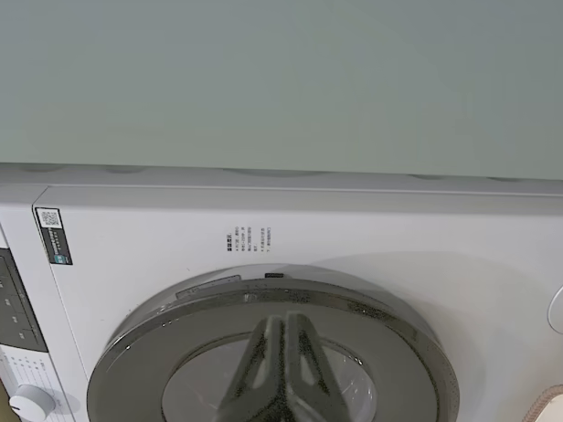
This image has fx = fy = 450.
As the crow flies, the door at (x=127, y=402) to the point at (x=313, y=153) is 399 millimetres.
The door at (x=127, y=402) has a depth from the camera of 556 millimetres.
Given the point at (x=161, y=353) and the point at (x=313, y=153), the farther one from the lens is the point at (x=161, y=353).
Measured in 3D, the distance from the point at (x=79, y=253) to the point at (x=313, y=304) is 258 millimetres.
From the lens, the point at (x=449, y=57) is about 399 millimetres away.
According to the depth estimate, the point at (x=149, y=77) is 395 millimetres from the camera.
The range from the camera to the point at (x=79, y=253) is 480 millimetres.
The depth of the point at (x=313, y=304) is 458 millimetres.
